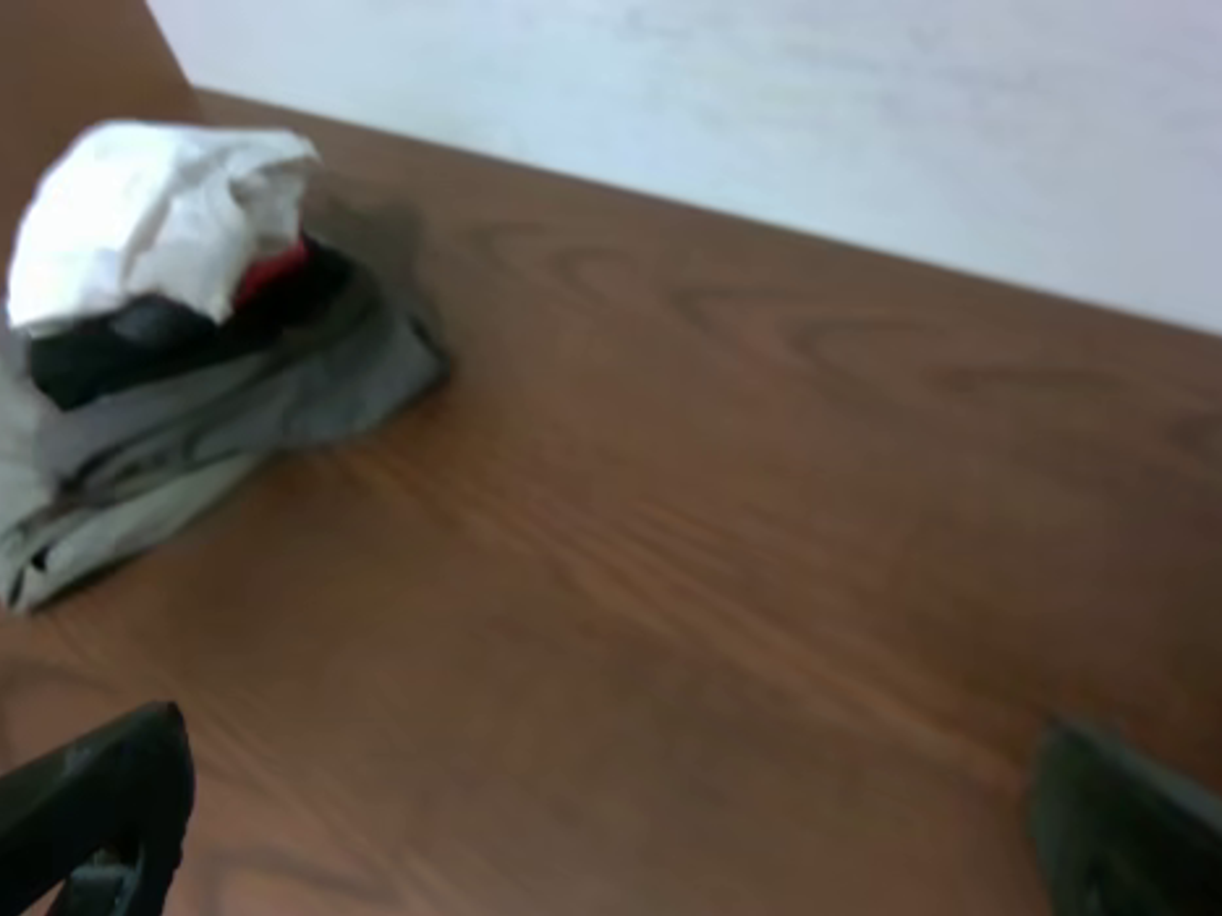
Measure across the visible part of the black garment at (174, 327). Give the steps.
True span ~ 19.6 cm
Endpoints: (25, 363), (333, 289)
Span in pixels = sqrt((333 - 25)**2 + (363 - 289)**2) = 317 px
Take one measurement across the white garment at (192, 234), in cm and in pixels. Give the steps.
True span ~ 18.4 cm
Endpoints: (22, 223), (293, 241)
Span in pixels = sqrt((293 - 22)**2 + (241 - 223)**2) = 272 px
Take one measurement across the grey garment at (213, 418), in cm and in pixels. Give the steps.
True span ~ 25.1 cm
Endpoints: (60, 489), (419, 324)
Span in pixels = sqrt((419 - 60)**2 + (489 - 324)**2) = 395 px
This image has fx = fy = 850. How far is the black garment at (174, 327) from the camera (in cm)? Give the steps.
Depth = focal length * true span / span in pixels = 850 * 19.6 / 317 = 52.6 cm
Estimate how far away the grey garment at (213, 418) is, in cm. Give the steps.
Depth = focal length * true span / span in pixels = 850 * 25.1 / 395 = 54.0 cm
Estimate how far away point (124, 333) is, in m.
0.52
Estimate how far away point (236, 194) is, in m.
0.53
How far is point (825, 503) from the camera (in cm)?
50.4
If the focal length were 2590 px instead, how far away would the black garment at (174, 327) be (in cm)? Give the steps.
Depth = focal length * true span / span in pixels = 2590 * 19.6 / 317 = 160.1 cm
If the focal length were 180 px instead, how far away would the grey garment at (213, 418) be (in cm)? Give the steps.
Depth = focal length * true span / span in pixels = 180 * 25.1 / 395 = 11.4 cm
